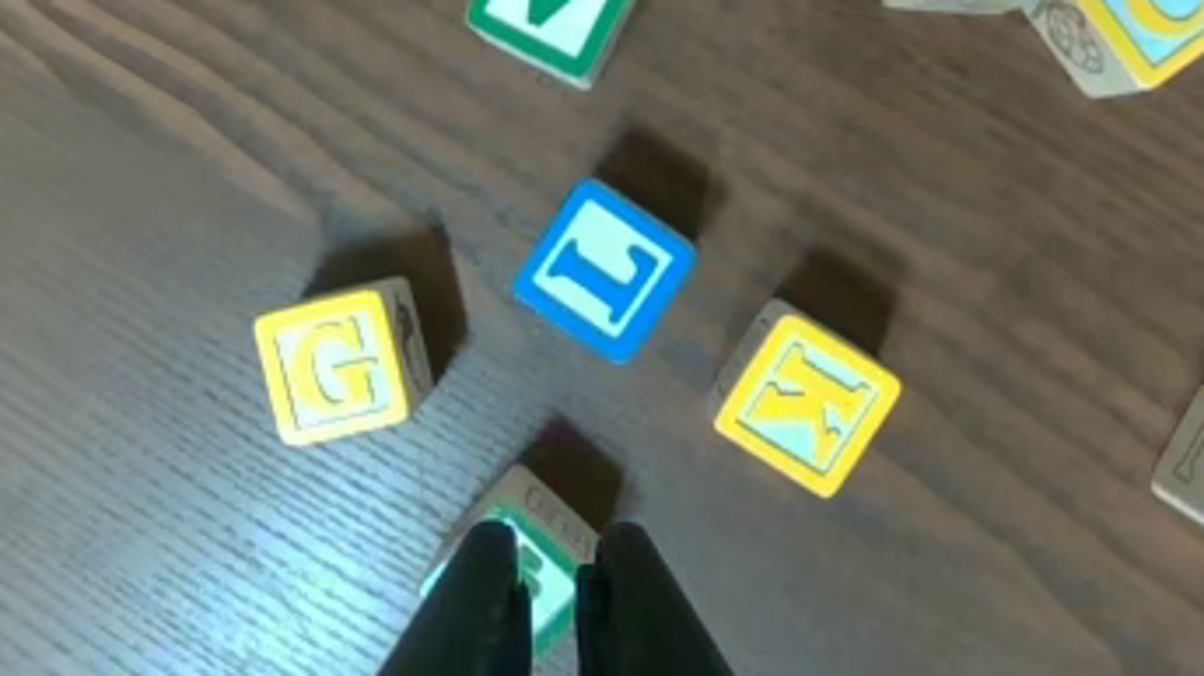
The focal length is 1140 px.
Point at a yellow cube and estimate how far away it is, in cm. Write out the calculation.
Location: (810, 394)
Edge pixels: (736, 357), (865, 441)
Apparent size = sqrt((865 - 736)**2 + (441 - 357)**2) = 154 px
Physical size ~ 3.2 cm
Distance from the camera = focal length * physical size / apparent size = 1140 * 3.2 / 154 = 23.7 cm
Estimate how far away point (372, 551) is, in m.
0.283
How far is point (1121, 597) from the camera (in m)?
0.268
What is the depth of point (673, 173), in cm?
27.6
